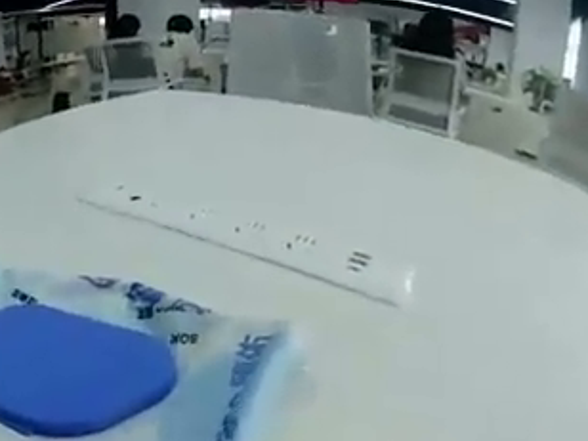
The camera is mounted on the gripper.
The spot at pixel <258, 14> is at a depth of 1.19 m.
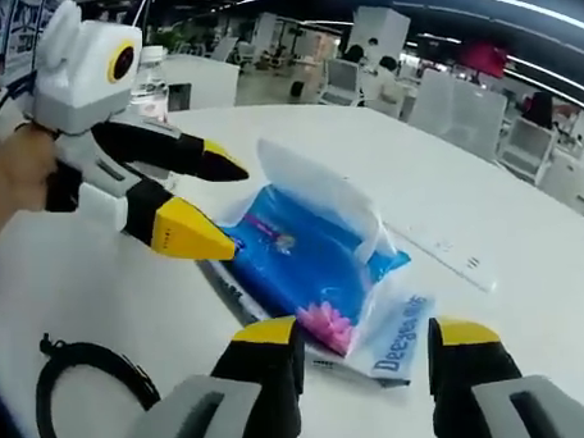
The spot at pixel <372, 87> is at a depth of 2.42 m.
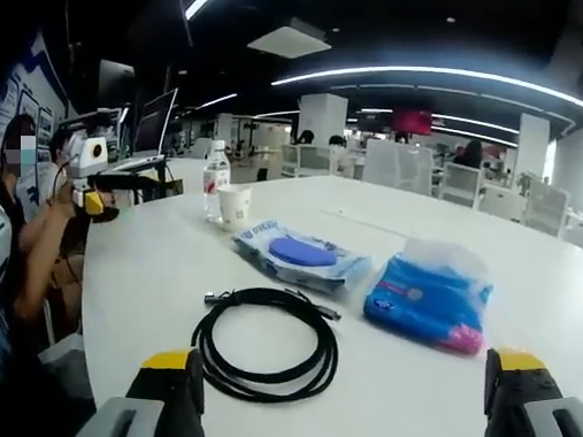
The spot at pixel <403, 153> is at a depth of 1.44 m.
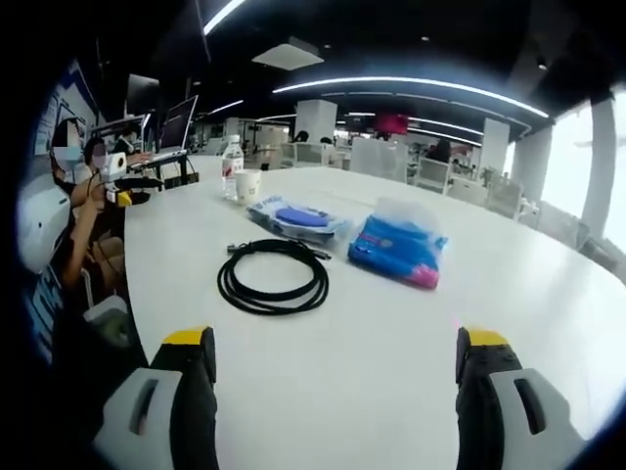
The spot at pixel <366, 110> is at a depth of 4.42 m.
